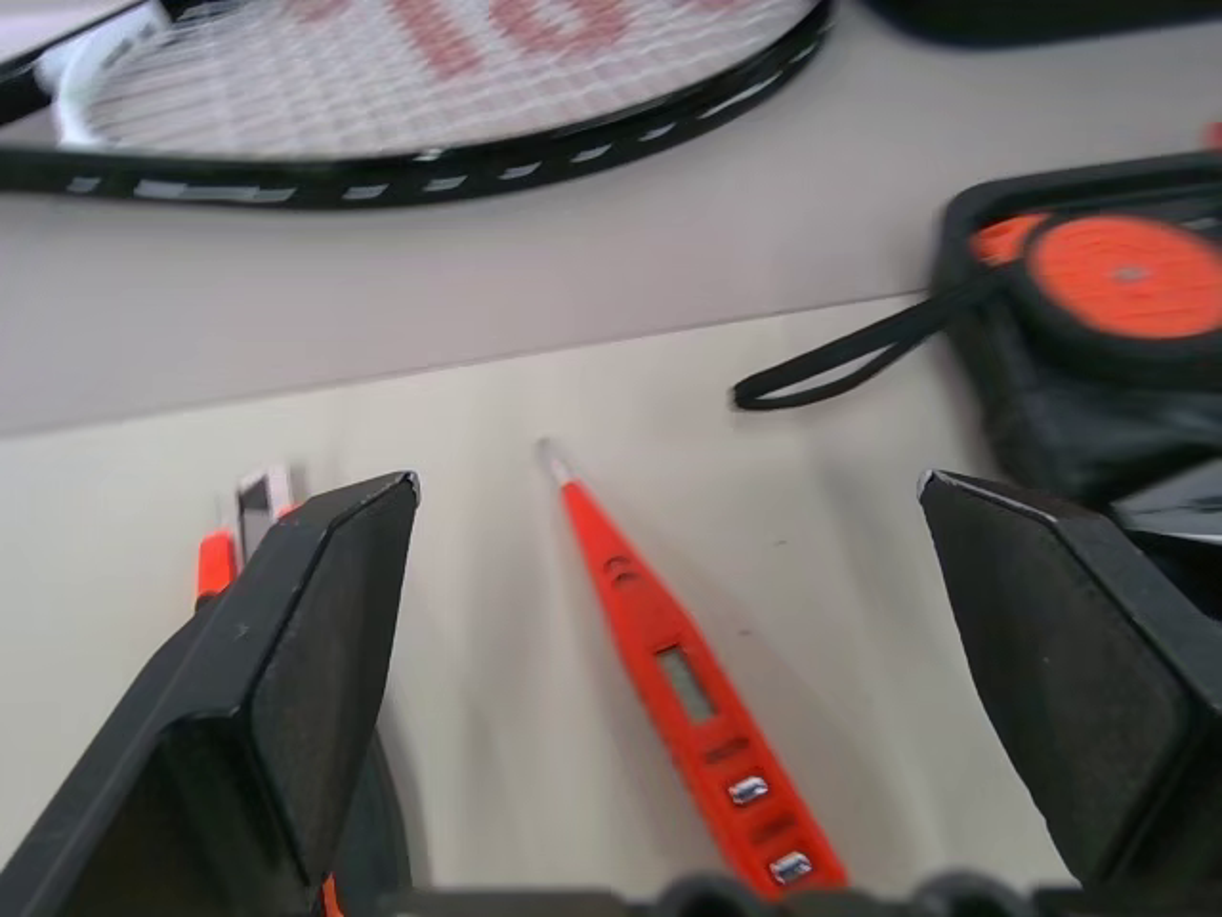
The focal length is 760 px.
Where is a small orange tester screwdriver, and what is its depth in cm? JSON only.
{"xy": [766, 831], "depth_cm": 13.6}
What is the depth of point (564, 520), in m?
0.187
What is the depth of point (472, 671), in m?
0.166
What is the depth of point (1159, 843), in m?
0.062
